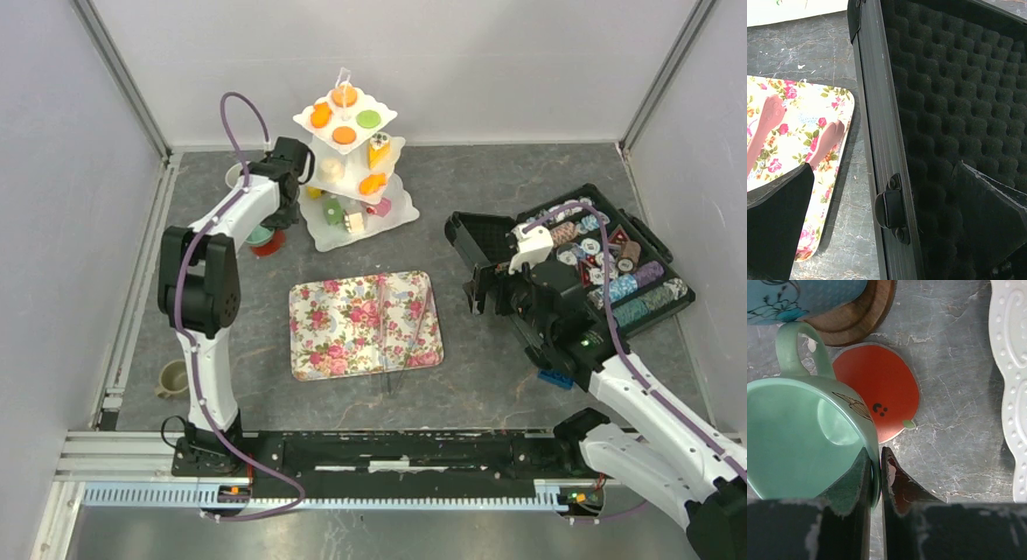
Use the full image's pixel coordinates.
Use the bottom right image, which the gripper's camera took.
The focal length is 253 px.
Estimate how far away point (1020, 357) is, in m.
0.148
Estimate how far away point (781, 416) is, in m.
0.156
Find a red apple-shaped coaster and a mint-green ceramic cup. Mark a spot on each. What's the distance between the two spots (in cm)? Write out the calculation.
Red apple-shaped coaster: pixel (882, 391), depth ≈ 19.7 cm
Mint-green ceramic cup: pixel (798, 437), depth ≈ 16.8 cm
Difference across the image ≈ 6.6 cm
Depth difference = 19.7 - 16.8 = 2.9 cm
Total distance = √(difference across the image² + depth difference²) = √(6.6² + 2.9²) = 7.2 cm
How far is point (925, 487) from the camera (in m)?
0.216
